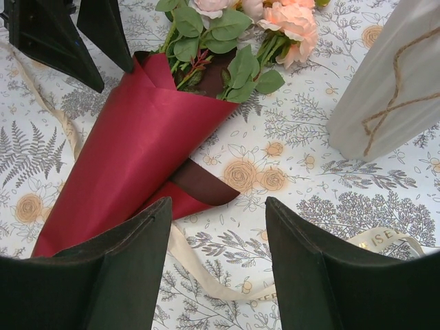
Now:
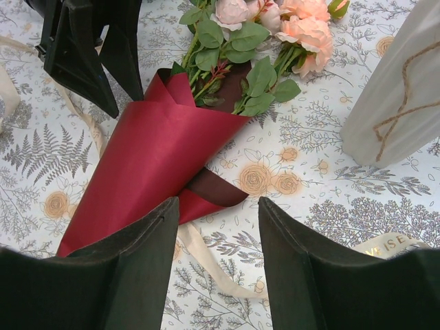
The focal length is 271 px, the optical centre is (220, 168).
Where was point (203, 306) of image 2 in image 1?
[189, 309]
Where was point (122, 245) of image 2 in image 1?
on the gripper
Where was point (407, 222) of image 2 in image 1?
[394, 216]
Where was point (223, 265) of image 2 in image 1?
[209, 266]
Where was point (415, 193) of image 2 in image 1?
[402, 186]
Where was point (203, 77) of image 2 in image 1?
[182, 68]
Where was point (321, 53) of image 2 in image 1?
[305, 42]
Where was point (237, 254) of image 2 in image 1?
[223, 254]
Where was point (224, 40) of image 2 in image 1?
[204, 29]
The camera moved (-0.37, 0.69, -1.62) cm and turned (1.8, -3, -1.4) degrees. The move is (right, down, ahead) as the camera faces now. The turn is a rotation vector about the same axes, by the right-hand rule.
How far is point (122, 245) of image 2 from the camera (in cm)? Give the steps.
Match in image 1: it moves with the camera, so can't triangulate
Estimated depth ≈ 8.2 cm
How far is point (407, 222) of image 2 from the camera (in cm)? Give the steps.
Match in image 1: (394, 216)
Lens distortion: small
With the camera's turn undone = (394, 216) rotated by (-1.8, 3, 1.4) degrees = (415, 231)
Disparity in y = 231 − 222 = 9 px, too small to triangulate
Estimated depth ≈ 30.8 cm
